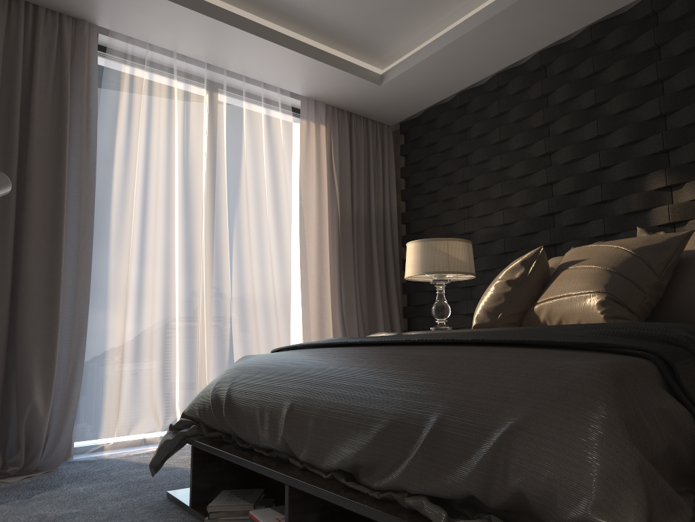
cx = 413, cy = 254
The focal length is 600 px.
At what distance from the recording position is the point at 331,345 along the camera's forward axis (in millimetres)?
2227

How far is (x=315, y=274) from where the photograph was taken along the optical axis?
4.53 m

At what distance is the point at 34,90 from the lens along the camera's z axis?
322 cm

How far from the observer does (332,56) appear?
4.15m

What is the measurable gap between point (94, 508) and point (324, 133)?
3.15m

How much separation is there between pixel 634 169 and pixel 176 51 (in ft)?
9.71

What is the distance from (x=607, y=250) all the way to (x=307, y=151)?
2.83 metres

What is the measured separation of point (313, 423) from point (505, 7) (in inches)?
109

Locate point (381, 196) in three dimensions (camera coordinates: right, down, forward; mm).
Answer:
(-267, -502, 5085)

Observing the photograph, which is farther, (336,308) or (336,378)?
(336,308)

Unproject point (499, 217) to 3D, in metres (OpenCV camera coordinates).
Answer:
(0.60, -0.26, 4.16)

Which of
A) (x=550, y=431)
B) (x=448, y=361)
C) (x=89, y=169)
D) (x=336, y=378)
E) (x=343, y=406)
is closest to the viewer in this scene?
(x=550, y=431)

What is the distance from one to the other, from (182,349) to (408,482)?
9.76 ft

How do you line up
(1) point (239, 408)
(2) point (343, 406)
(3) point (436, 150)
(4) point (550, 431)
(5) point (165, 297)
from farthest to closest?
(3) point (436, 150) > (5) point (165, 297) > (1) point (239, 408) > (2) point (343, 406) > (4) point (550, 431)

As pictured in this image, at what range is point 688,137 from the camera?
312 centimetres

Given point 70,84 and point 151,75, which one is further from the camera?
point 151,75

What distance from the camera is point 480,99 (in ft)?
14.4

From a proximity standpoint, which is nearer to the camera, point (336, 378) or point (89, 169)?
point (336, 378)

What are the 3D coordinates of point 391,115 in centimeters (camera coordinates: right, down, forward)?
(-18, -118, 505)

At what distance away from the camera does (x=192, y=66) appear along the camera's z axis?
401 cm

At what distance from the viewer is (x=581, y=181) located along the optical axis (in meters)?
3.62

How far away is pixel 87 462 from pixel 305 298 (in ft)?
5.74

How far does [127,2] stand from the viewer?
3321 mm
